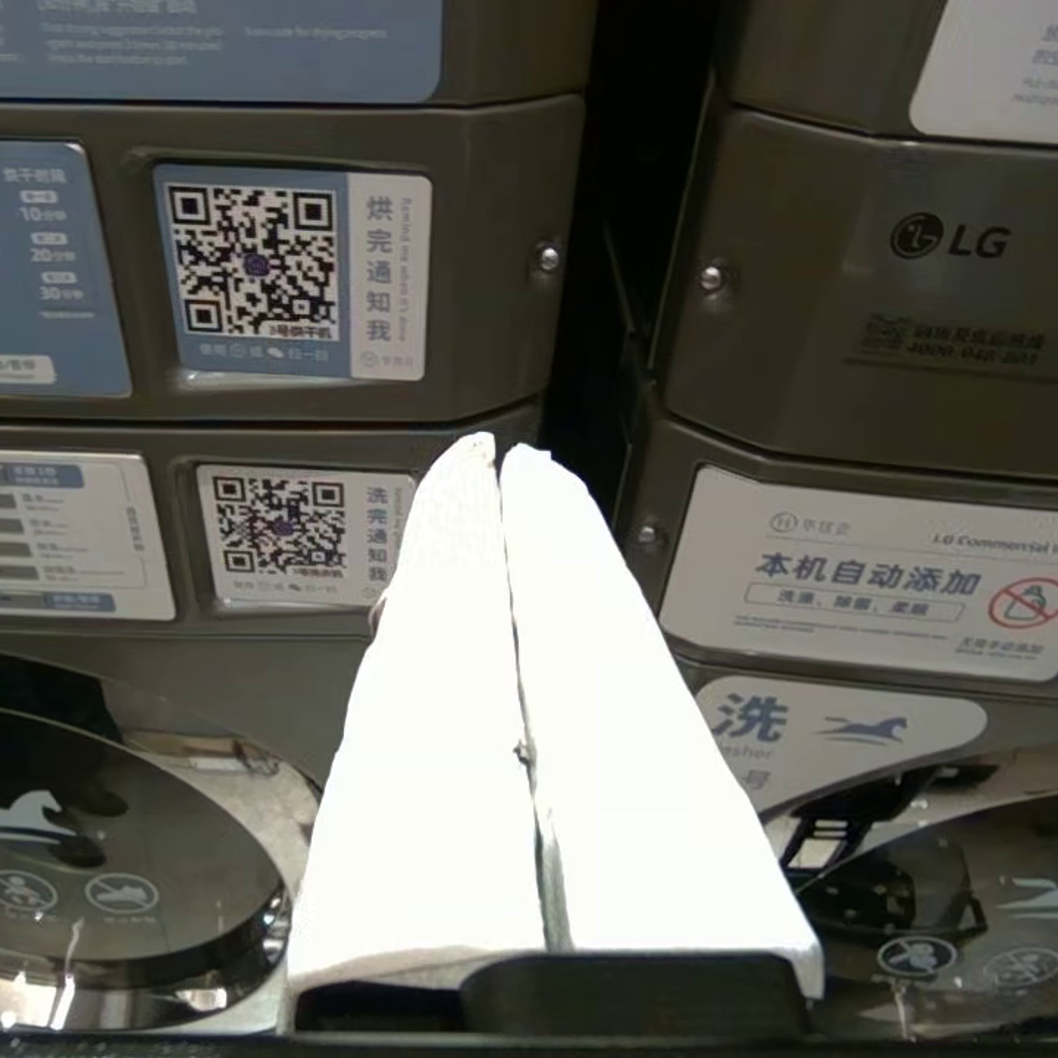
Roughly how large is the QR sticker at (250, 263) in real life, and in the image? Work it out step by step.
Physical span: about 6.2 cm
Endpoints: (175, 263), (338, 263)
Span in the image = 338 - 175 = 163 px
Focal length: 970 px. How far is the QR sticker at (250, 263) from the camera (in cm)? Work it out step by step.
Depth = focal length * physical span / span in the image = 970 * 6.2 / 163 = 36.9 cm
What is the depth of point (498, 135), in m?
0.336
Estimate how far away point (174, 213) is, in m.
0.348
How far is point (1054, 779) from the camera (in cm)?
54.0
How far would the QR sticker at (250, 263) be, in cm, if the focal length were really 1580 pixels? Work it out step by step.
Depth = focal length * physical span / span in the image = 1580 * 6.2 / 163 = 60.1 cm
